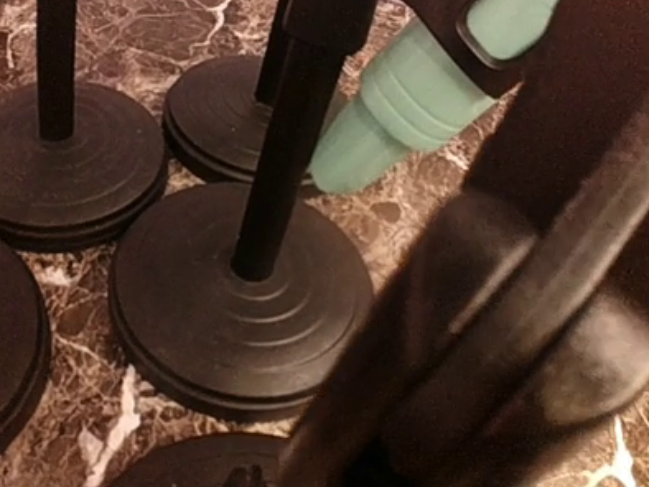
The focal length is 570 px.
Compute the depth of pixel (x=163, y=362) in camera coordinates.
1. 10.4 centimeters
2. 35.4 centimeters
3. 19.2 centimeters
3
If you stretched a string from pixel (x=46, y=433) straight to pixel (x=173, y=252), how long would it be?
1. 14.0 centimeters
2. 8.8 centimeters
2
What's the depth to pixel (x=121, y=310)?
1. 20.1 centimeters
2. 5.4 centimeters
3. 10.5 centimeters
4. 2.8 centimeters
1
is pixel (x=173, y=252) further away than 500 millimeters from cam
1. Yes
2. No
2
